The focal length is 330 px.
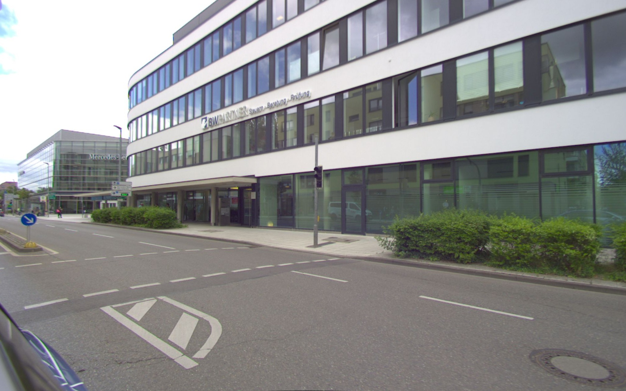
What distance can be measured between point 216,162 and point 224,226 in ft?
15.0

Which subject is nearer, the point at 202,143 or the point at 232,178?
the point at 232,178

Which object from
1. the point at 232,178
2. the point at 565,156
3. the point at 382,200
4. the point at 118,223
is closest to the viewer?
the point at 565,156

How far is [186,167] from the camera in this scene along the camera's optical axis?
2651 centimetres

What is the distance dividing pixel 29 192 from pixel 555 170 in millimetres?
96816

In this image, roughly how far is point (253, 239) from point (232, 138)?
15176 millimetres

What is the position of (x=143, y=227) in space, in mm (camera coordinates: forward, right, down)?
(22001, -11101, 2190)

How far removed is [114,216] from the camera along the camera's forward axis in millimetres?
26539

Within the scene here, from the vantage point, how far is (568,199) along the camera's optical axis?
10.2 m

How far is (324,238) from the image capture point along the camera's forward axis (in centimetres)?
1457

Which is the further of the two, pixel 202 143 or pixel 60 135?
pixel 60 135

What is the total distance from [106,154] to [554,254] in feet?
279

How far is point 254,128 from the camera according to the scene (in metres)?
24.1

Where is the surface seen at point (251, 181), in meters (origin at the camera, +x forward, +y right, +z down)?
(20.25, -3.50, -0.77)

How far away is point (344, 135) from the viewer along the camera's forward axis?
53.2 feet

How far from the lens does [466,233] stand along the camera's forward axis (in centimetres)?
853

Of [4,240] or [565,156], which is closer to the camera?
[565,156]

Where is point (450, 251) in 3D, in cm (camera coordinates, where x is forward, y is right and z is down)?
(885, 386, 151)

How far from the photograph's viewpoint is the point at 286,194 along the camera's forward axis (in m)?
50.8

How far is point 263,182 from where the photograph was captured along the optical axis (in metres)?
21.0

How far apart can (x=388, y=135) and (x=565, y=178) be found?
21.2 feet

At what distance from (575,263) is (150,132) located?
34.4 metres

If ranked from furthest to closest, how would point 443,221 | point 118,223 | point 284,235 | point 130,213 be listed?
point 118,223, point 130,213, point 284,235, point 443,221
